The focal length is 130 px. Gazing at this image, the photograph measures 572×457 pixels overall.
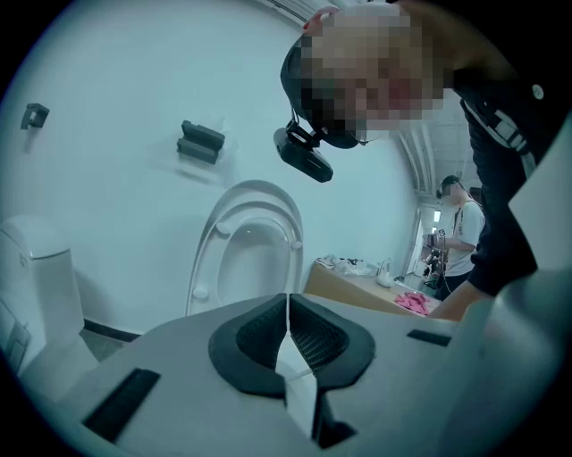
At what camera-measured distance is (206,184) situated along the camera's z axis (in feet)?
1.69

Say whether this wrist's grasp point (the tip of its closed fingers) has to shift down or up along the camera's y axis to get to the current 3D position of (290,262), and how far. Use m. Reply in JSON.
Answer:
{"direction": "down", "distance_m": 0.079}

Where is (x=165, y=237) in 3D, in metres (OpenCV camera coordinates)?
(-0.503, 0.049, 0.452)

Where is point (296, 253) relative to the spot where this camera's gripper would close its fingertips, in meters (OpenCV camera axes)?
(0.027, 0.047, 0.370)

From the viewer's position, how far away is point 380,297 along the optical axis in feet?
1.70

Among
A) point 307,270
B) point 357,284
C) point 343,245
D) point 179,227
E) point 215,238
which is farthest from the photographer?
point 343,245

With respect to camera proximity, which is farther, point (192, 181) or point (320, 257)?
point (320, 257)

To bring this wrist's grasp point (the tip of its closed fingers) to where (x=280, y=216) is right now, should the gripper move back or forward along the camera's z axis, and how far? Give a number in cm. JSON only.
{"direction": "forward", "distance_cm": 34.8}

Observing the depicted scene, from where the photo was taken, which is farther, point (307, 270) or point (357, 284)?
point (307, 270)

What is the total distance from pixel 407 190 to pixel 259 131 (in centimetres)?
299.6

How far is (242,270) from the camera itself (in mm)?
443

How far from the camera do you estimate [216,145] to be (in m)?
0.46

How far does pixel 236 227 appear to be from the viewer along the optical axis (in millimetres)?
370

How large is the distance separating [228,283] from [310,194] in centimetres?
65.3

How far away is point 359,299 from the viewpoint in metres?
0.59

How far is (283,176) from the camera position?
69.8cm

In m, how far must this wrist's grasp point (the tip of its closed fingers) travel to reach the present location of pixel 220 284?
0.39

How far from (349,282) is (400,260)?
3015mm

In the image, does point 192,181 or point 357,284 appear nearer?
point 192,181

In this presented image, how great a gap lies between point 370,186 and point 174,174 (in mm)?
1504

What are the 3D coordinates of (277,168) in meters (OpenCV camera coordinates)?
(-0.046, -0.302, 0.671)

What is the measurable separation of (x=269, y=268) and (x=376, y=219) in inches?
55.64

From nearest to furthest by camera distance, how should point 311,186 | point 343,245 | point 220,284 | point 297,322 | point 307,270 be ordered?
point 297,322
point 220,284
point 311,186
point 307,270
point 343,245

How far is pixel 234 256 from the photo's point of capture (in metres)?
0.43

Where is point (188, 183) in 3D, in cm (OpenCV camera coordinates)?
(-40.9, -17.8, 47.6)

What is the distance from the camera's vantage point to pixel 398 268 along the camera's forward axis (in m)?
2.60

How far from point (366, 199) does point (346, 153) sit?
1.642 ft
